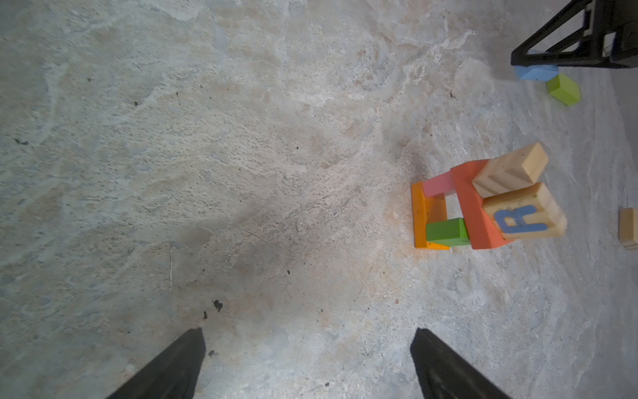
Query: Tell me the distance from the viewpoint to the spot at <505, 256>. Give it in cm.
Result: roughly 25.5 centimetres
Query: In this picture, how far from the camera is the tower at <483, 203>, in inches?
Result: roughly 6.2 inches
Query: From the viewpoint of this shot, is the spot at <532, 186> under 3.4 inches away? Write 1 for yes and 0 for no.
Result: 0
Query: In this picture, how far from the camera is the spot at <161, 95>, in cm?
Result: roughly 15.2 centimetres
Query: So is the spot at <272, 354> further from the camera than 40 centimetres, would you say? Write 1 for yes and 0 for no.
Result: 0
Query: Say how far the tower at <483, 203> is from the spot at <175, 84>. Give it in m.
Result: roughly 0.231 metres
